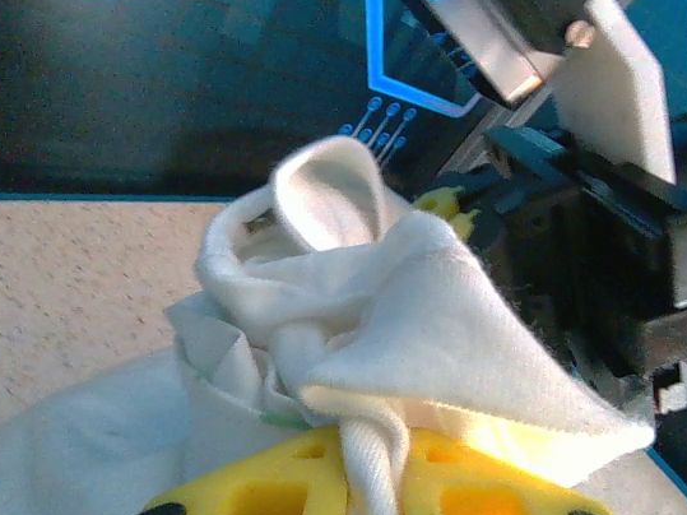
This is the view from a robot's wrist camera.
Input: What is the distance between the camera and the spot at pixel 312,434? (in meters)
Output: 0.086 m, roughly.
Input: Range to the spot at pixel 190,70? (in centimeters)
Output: The depth is 37.7 cm.
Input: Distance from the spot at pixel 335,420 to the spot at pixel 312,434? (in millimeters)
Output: I'd say 6 mm.
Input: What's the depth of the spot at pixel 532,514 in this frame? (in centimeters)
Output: The depth is 6.2 cm.
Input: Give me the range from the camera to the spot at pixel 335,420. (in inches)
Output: I'd say 3.3 in.
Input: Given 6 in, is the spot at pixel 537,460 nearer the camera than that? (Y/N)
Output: Y
